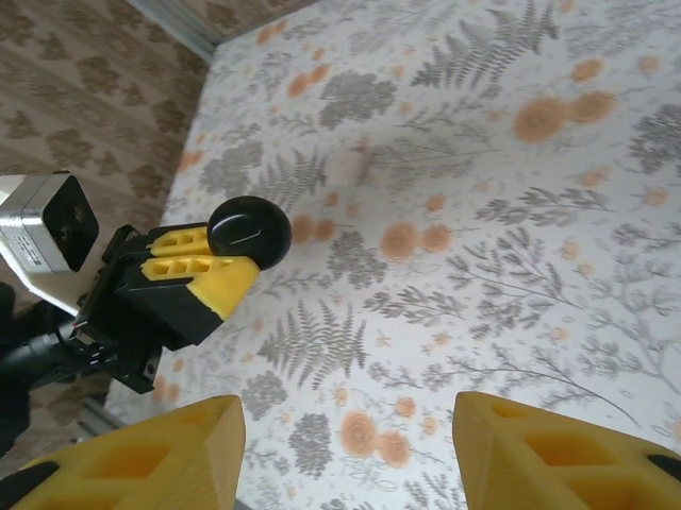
Is the gap between the camera and the case at (250, 233) smaller than 10 centimetres?
no
What distance is the surface at (212, 267) from the camera at (centimetres)?
23.7 centimetres
For this image, is the camera closer to the surface at (270, 147) or not, when compared with the surface at (244, 282)?
no
When you look at this picture and think about how far things are from the camera, which would you say is nearer, the surface at (212, 376) or the surface at (96, 165)?
the surface at (212, 376)
Need depth of the surface at (545, 329) from the camera. Give it in centimetres.
32.7 centimetres
does the camera sit more than 10 centimetres from the surface at (628, 99)
yes
Work out how far the case at (250, 233) is from the surface at (244, 282). Give it in centimetres.
3.1 centimetres
